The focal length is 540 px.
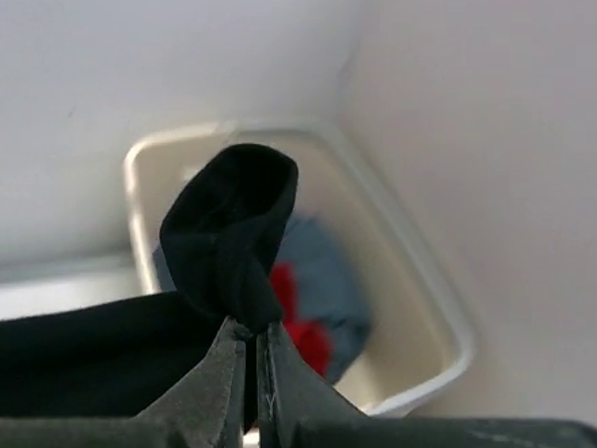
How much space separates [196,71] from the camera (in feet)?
1.94

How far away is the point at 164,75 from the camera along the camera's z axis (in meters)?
0.58

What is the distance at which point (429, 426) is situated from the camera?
3.6 centimetres

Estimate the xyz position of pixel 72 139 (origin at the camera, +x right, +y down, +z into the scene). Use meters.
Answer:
(-0.257, -0.096, 0.594)

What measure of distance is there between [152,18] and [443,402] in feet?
1.64

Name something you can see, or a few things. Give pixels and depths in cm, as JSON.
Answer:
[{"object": "cream basket", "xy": [434, 308], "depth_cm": 54.8}, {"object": "red shirt", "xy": [293, 308], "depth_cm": 61.0}, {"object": "blue shirt", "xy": [338, 270], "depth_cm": 64.5}]

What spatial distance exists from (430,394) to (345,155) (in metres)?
0.31

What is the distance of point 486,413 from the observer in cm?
52.3

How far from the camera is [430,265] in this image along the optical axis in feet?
1.89

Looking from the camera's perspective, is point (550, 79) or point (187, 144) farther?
point (187, 144)

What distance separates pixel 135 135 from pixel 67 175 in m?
0.10

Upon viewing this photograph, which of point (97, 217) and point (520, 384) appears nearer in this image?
point (520, 384)

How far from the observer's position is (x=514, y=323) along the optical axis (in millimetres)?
475

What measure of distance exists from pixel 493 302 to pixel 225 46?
0.37m

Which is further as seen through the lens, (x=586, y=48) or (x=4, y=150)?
(x=4, y=150)

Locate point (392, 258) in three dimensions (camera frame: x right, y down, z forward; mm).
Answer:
(102, 39, 603)

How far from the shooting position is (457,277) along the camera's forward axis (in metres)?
0.54

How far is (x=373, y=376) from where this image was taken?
63.0cm
